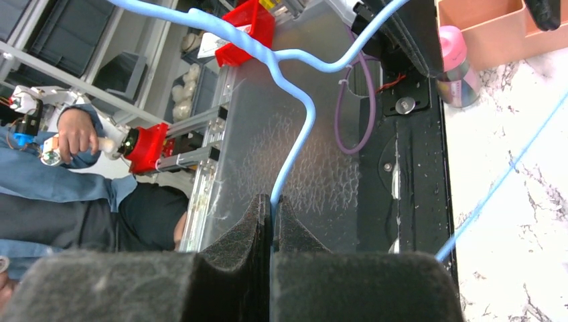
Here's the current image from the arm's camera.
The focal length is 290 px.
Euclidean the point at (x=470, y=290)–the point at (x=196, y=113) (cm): 199.0
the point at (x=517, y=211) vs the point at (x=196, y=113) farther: point at (x=196, y=113)
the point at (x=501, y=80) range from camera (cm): 37.9
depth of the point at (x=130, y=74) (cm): 178.3
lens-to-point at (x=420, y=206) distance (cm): 39.1
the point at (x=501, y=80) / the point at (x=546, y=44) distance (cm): 5.5
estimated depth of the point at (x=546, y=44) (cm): 34.6
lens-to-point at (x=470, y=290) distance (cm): 32.6
